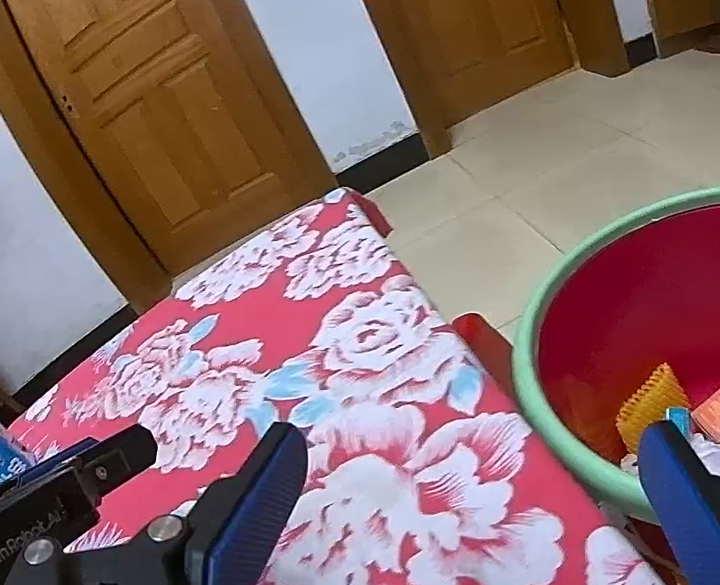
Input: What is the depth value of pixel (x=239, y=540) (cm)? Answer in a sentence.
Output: From the lens, pixel (x=239, y=540) is about 8.1 centimetres away.
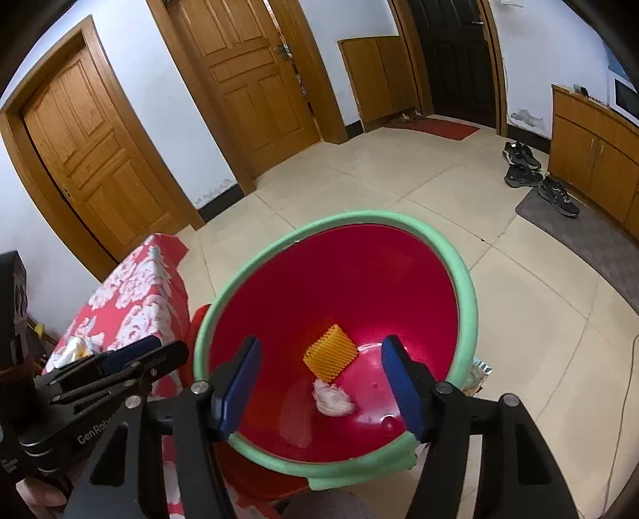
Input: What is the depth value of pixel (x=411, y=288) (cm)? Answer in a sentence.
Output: From the lens, pixel (x=411, y=288) is about 26.6 centimetres away.
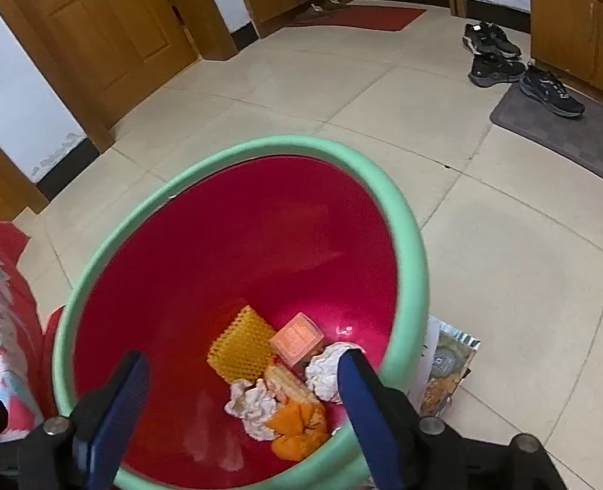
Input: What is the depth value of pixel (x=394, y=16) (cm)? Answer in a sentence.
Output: From the lens, pixel (x=394, y=16) is about 171.5 centimetres away.
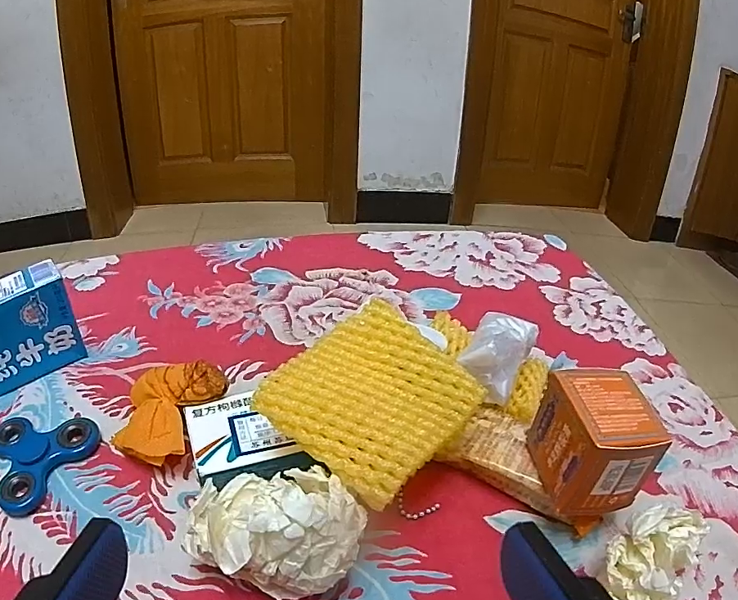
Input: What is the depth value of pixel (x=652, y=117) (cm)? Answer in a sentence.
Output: From the lens, pixel (x=652, y=117) is about 181.7 centimetres away.
